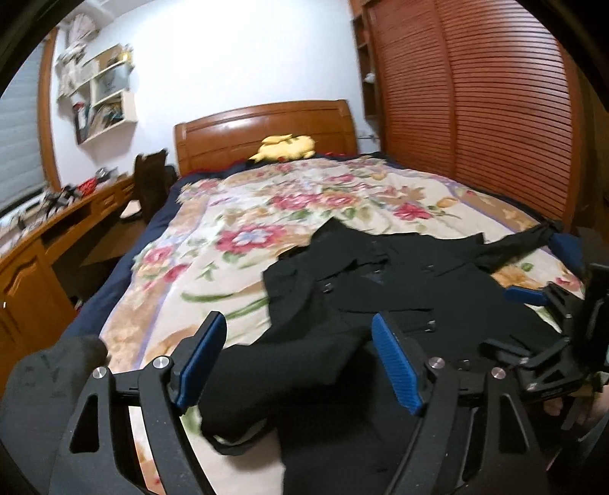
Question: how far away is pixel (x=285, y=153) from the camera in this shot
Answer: 1486 millimeters from the camera.

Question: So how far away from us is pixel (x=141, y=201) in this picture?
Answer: Looks like 976 millimeters.

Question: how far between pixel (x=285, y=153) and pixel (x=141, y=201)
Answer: Around 969 millimeters.

